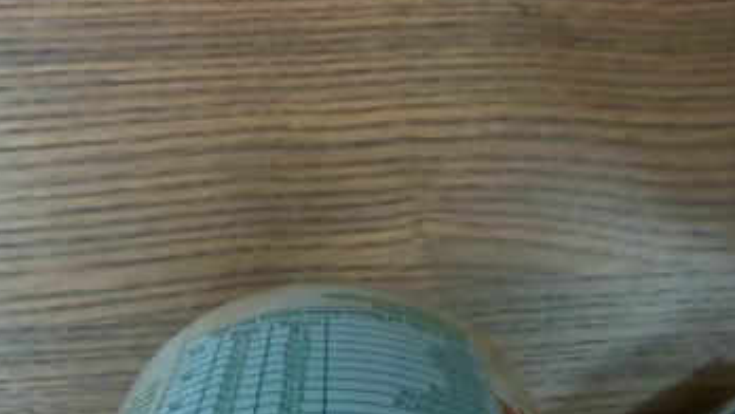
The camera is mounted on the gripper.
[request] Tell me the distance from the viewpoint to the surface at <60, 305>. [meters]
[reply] Roughly 0.136 m.
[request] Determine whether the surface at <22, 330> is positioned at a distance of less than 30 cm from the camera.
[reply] yes
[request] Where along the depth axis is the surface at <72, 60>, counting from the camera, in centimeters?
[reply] I'd say 13.5 cm.
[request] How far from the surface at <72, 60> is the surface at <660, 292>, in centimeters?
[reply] It comes to 13.5 cm.
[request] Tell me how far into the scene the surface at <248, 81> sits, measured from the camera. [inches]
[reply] It's about 5.6 in away.
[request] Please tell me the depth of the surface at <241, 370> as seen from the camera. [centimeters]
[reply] I'd say 7.7 cm.
